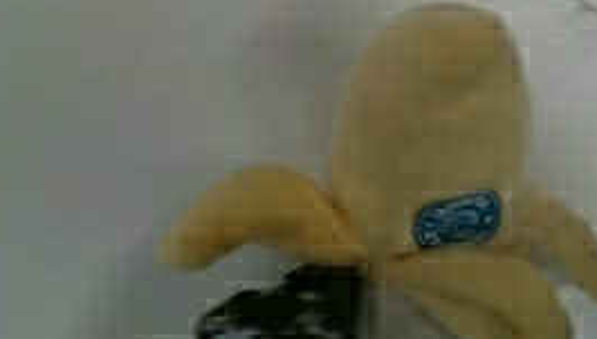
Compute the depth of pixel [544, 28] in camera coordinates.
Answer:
0.163 m.
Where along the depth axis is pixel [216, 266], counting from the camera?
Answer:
0.170 m.
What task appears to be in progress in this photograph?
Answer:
The gripper appears to be approaching or handling a soft yellow plush toy.
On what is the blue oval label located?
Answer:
The blue oval label is on a soft yellow plush object.
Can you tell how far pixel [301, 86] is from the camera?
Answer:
0.167 m.
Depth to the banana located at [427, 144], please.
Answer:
0.157 m.
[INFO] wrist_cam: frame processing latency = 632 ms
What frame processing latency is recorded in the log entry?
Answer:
The recorded frame processing latency is 632 ms.
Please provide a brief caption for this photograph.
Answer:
Yellow plush toy on a pale surface
